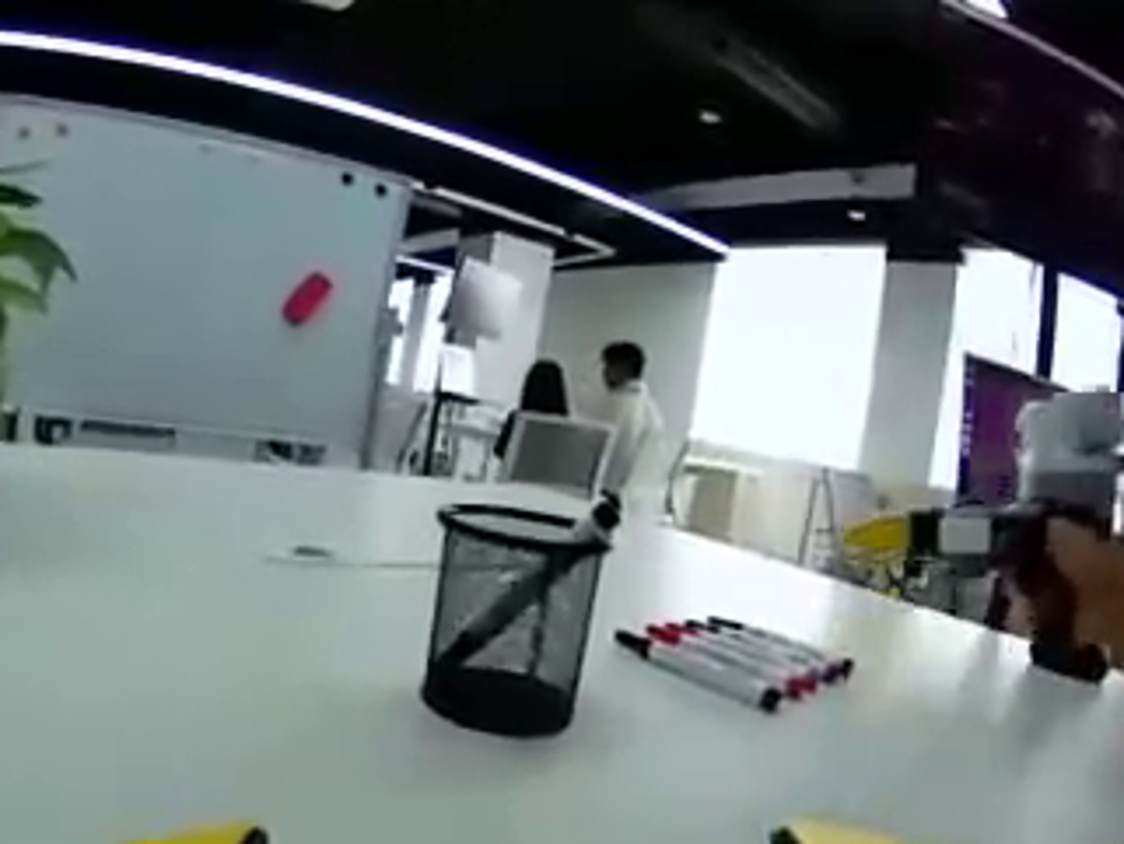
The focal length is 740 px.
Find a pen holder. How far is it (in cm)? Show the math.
Pixel: (516, 576)
Opposite edges: (436, 614), (589, 629)
Apparent size = sqrt((589 - 436)**2 + (629 - 614)**2) = 154 px
Real size ~ 7.5 cm
Depth = focal length * real size / apparent size = 740 * 7.5 / 154 = 36.0 cm
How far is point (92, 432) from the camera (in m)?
1.278
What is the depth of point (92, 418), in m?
1.233
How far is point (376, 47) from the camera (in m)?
3.365
